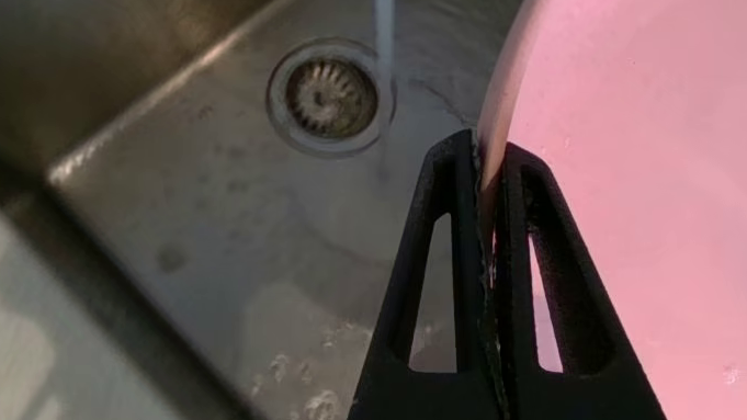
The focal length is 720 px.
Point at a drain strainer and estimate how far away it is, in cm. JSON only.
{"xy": [326, 108], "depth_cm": 66.4}
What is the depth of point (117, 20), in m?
0.535
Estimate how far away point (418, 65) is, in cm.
68.7
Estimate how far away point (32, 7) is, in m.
0.464
